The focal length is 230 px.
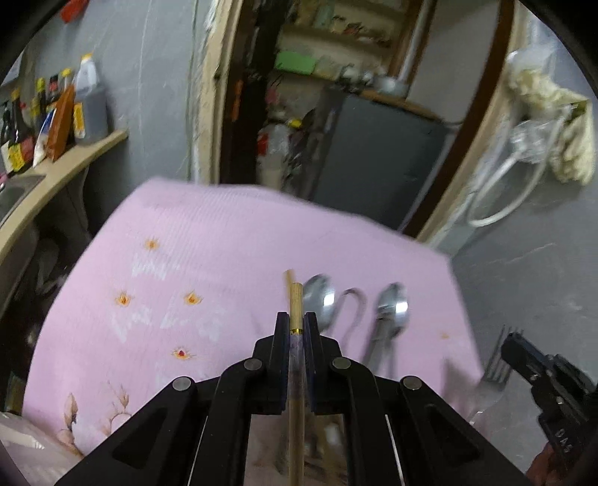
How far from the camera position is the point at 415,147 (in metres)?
0.78

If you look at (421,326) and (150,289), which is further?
(421,326)

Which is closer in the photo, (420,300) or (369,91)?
(420,300)

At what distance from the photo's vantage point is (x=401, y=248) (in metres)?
0.29

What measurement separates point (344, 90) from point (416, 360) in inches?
37.43

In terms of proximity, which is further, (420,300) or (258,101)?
(258,101)

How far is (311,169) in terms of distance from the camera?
1.08 meters

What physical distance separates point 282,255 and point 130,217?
0.18 metres

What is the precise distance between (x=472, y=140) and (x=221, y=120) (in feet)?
2.26

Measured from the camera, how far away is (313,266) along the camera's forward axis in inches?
9.26

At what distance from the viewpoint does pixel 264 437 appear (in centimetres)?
12.7

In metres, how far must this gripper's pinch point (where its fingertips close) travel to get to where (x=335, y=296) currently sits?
0.09

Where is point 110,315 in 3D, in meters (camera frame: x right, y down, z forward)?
(-0.161, 0.048, 0.149)

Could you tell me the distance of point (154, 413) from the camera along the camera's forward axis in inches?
1.92

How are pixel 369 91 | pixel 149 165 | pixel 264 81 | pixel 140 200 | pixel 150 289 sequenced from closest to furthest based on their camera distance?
pixel 150 289
pixel 140 200
pixel 149 165
pixel 369 91
pixel 264 81

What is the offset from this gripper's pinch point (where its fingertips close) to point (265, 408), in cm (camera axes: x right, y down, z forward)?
(-1.0, 1.5, -6.5)

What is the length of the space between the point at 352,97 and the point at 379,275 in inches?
28.42

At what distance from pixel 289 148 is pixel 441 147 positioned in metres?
0.92

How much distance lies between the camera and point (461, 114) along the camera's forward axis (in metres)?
0.64

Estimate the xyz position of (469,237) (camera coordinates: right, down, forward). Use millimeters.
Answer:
(581, -77, 605)

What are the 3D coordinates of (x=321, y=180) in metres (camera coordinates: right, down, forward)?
(0.110, -0.332, 0.915)

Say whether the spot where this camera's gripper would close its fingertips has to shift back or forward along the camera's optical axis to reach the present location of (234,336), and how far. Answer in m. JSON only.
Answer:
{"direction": "forward", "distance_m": 0.042}

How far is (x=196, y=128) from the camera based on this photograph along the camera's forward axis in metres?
0.45

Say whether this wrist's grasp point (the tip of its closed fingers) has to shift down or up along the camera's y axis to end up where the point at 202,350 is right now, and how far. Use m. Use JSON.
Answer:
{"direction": "down", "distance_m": 0.035}

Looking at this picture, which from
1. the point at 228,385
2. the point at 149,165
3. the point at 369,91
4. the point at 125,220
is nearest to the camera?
the point at 228,385

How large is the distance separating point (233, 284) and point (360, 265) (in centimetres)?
14.0

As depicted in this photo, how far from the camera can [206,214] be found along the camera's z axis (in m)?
0.24
